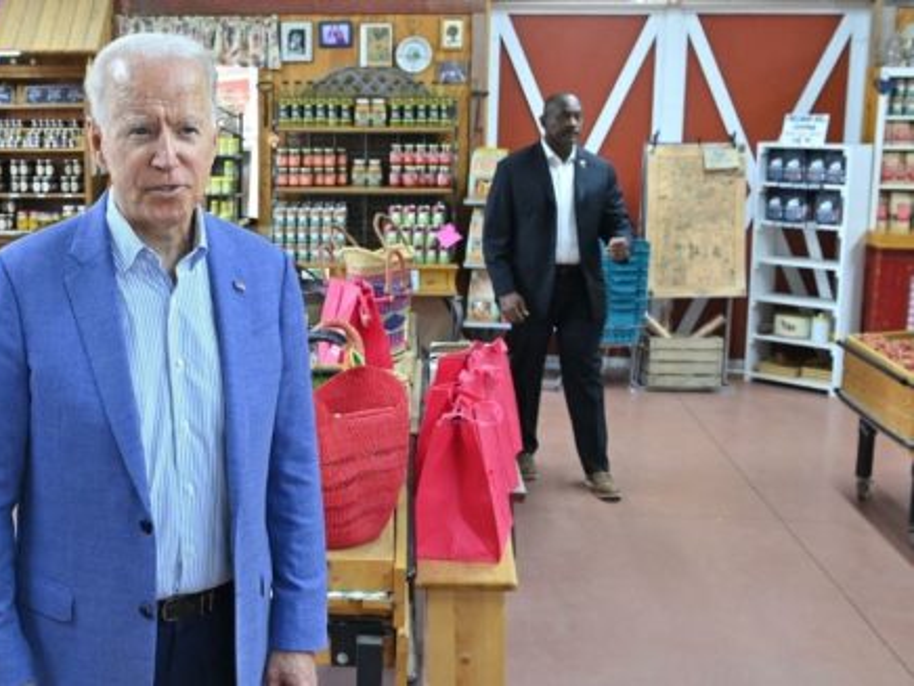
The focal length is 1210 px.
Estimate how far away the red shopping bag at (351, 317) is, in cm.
363.9
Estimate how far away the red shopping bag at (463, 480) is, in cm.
291.6
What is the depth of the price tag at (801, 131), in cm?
810.2
